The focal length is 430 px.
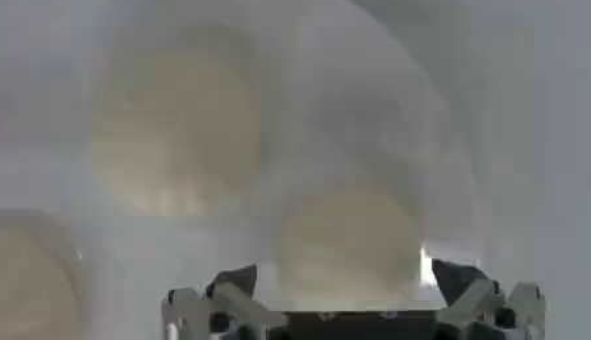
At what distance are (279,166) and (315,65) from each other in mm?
56

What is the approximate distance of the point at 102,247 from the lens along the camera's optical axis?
0.704 ft

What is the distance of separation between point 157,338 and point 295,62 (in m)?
0.157

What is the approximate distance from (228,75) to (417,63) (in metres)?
0.111

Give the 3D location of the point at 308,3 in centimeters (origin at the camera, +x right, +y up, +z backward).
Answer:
(0.7, 8.1, -21.0)

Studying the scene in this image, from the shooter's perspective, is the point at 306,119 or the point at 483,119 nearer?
the point at 306,119

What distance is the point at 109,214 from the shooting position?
214mm

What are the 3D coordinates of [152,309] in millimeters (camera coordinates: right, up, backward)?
(-72, -70, -222)

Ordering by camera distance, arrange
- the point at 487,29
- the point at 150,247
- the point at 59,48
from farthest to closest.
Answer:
the point at 487,29
the point at 150,247
the point at 59,48

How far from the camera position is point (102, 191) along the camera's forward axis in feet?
0.698

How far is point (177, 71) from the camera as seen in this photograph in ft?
0.697

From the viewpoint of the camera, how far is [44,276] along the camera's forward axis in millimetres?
209

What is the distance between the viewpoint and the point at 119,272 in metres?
0.217

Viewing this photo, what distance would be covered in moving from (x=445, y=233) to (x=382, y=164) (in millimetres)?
57

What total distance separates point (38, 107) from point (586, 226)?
0.337m

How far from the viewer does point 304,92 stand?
0.741 feet

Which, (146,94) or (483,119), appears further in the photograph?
(483,119)

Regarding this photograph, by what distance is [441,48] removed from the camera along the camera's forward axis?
0.251 meters

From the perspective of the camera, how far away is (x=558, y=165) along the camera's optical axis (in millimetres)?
275

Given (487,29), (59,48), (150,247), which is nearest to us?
(59,48)

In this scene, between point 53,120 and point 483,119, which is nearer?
point 53,120

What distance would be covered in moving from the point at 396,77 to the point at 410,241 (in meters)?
0.094

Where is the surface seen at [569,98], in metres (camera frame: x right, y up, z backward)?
(0.184, 0.048, -0.274)
